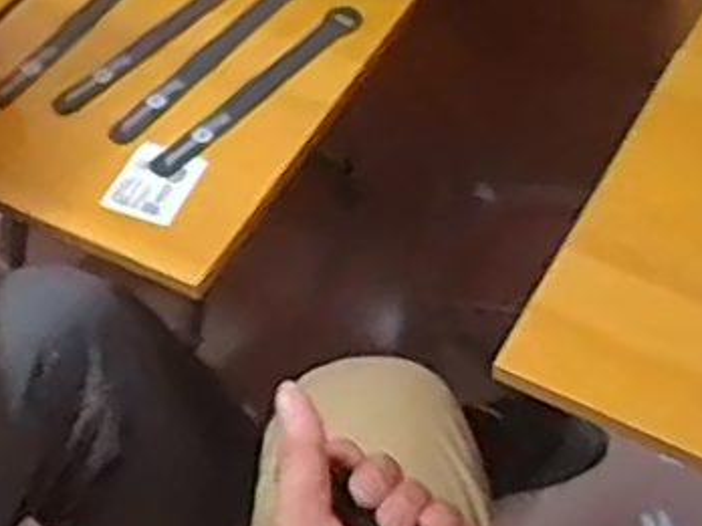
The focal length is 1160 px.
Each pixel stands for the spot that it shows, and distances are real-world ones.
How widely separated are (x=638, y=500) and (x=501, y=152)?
456 millimetres

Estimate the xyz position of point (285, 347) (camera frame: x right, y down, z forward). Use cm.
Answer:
(-9.4, 12.2, 166.7)

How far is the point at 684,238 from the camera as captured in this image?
720 mm

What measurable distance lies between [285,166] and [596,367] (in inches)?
9.40

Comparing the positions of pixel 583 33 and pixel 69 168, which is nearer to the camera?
pixel 69 168

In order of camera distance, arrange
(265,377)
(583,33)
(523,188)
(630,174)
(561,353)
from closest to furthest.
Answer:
1. (561,353)
2. (630,174)
3. (583,33)
4. (523,188)
5. (265,377)

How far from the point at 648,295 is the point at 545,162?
2.292ft

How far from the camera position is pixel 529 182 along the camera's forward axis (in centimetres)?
140.0

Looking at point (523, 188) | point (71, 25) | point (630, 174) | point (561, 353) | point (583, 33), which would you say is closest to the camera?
point (561, 353)

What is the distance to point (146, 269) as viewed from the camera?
2.361 feet

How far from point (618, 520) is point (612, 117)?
18.04 inches

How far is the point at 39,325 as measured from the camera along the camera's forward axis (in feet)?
2.195

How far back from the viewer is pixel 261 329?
1649mm

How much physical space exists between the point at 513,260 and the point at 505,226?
6.4 cm

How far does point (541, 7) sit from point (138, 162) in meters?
0.617

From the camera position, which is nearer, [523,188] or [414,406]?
[414,406]

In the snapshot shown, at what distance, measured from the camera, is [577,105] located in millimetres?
1325

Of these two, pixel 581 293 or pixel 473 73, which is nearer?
pixel 581 293

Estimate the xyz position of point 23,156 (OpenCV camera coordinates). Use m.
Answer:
(-0.217, -0.071, 0.770)

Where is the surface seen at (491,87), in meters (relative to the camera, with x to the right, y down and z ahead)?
(0.161, -0.202, 1.334)

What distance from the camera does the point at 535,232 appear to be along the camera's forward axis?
1.451 metres

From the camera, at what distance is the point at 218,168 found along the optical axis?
30.00 inches

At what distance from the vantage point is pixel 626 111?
4.304ft
